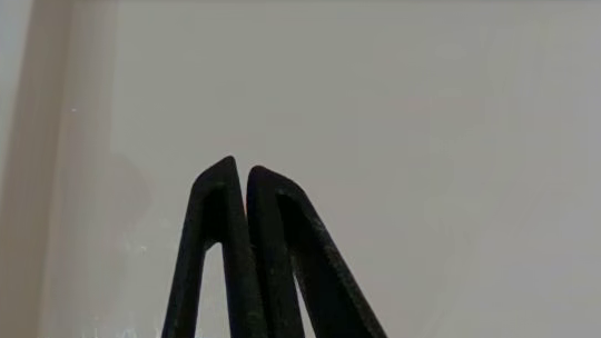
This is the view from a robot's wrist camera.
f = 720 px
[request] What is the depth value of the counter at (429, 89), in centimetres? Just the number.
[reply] 34.0
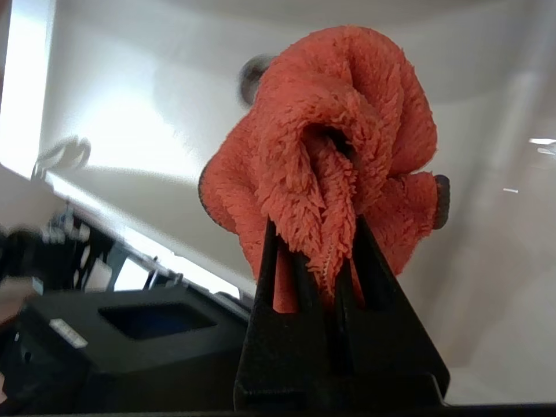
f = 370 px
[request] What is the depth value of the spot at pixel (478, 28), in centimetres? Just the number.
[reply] 29.1
